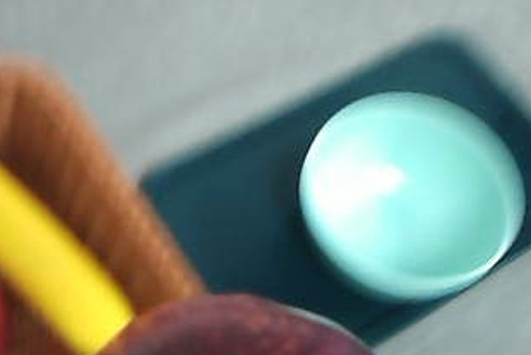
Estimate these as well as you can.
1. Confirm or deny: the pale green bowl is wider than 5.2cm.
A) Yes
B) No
A)
